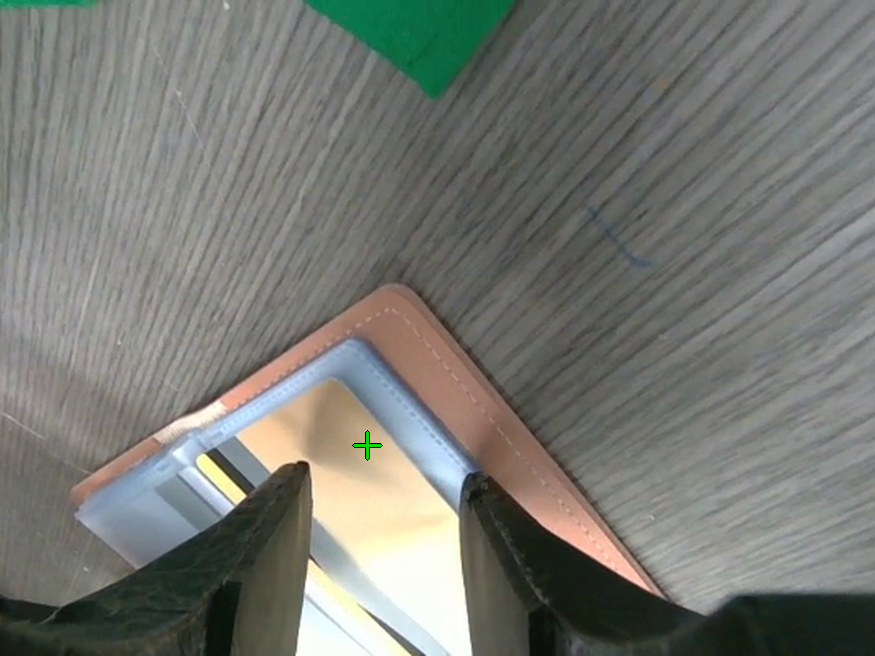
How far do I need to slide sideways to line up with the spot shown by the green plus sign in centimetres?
Left: 0.3 cm.
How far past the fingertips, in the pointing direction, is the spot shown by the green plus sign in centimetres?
0.6 cm.
